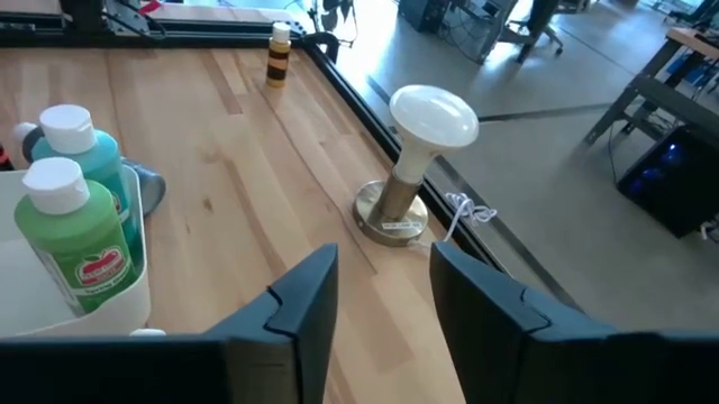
Quick one: depth of the surface at x=542, y=29?
Answer:
Measured from the camera, the surface at x=542, y=29 is 131.3 in away.
What is the true 3D distance from the surface at x=648, y=76 to the surface at x=158, y=159?
Answer:
The direct distance between the surface at x=648, y=76 and the surface at x=158, y=159 works out to 115.9 in.
depth of the surface at x=463, y=144
Answer:
The photo places the surface at x=463, y=144 at a depth of 13.5 in.
From the camera, how far is the surface at x=161, y=44?
Answer:
The surface at x=161, y=44 is at a depth of 24.4 in.
Estimate the real-world distance between the surface at x=679, y=31 and the surface at x=319, y=359.
Answer:
A string stretched from the surface at x=679, y=31 to the surface at x=319, y=359 would measure 114.1 in.
Tell me: the surface at x=648, y=76 or the surface at x=319, y=359, which is nearer the camera?
Answer:
Checking the surface at x=648, y=76 against the surface at x=319, y=359, the one with less depth is the surface at x=319, y=359.
Could you tell me how far apart the surface at x=542, y=29 and the surface at x=463, y=144 really are?
Answer:
Measured point to point, the surface at x=542, y=29 and the surface at x=463, y=144 are 146.0 in apart.
is the surface at x=158, y=159 behind the surface at x=679, y=31 depth-wise
Answer:
no
